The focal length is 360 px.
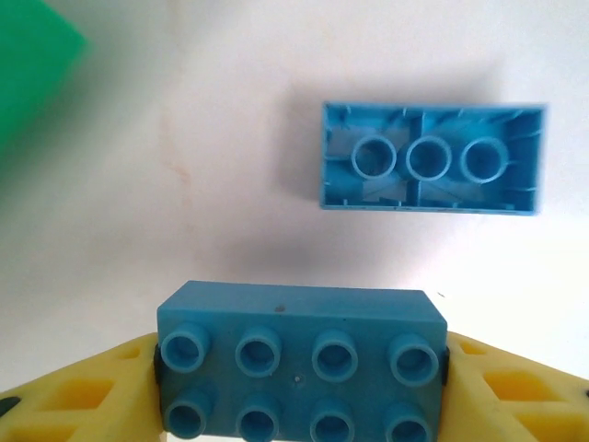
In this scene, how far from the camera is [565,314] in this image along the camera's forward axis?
12.9 cm

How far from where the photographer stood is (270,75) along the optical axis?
0.417ft

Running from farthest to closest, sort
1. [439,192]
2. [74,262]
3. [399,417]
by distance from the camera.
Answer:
[74,262], [439,192], [399,417]

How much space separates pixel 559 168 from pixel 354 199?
0.239ft

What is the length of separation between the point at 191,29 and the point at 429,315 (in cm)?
12.0

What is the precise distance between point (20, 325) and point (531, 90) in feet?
0.688

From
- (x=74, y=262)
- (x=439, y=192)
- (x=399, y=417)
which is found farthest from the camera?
(x=74, y=262)

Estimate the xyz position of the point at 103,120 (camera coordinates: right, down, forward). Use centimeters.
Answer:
(-7.1, -3.7, 13.2)

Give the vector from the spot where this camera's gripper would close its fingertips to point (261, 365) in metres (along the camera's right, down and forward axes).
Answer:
(-0.009, -0.003, -0.015)

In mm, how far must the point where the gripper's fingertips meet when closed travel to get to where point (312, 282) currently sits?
42

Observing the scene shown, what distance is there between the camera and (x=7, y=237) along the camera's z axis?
0.139 metres

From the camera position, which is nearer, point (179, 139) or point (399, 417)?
point (399, 417)

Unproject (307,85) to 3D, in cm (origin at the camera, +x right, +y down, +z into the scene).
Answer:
(0.4, -4.7, 12.7)

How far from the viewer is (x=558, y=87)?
4.78 inches

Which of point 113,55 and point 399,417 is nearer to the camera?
point 399,417

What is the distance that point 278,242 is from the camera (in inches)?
5.23

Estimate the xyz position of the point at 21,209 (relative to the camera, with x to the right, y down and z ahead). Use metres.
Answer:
(-0.105, -0.004, 0.138)

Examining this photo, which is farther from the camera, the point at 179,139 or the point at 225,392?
the point at 179,139

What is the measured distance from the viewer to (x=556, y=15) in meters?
0.119

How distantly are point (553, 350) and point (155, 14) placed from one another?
0.616 ft

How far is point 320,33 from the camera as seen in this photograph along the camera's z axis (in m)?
0.125

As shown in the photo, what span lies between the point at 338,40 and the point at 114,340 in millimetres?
140

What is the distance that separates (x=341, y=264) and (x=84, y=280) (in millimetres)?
99

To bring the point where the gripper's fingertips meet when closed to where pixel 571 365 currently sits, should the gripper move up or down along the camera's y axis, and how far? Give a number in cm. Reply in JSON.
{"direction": "down", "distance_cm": 1.8}

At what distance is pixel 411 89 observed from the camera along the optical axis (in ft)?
0.408

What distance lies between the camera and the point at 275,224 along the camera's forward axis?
132mm

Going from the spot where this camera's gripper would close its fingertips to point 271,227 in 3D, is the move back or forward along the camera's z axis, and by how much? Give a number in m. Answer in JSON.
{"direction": "forward", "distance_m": 0.039}
